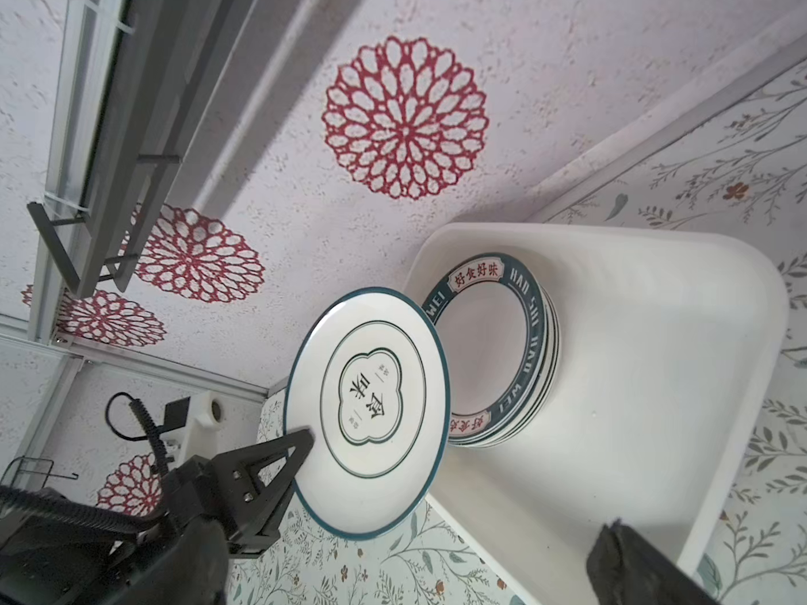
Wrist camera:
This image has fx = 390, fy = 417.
Looking down the gripper's axis, the fingertips are behind the top plate at (370, 371) by 21.9 centimetres.
To reach the top plate at (370, 371), the hand has to go left.
